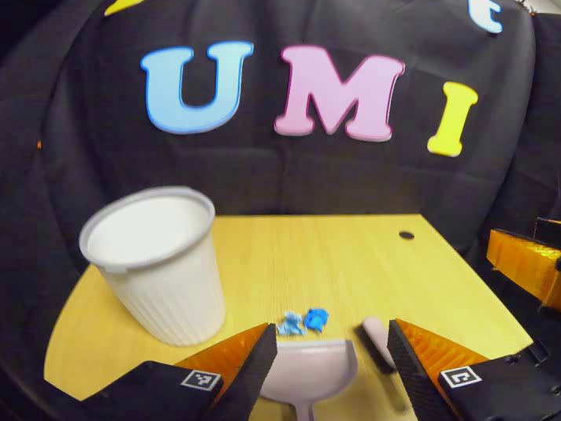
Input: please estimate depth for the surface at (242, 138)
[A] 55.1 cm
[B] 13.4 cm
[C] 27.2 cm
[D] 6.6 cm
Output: A
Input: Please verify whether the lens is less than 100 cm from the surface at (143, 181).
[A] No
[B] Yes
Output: B
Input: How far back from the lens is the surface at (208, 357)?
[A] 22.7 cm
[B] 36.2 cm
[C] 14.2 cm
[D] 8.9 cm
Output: D
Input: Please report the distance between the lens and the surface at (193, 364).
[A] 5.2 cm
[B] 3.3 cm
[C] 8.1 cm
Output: C
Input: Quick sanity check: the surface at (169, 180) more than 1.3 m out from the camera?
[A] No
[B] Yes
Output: A
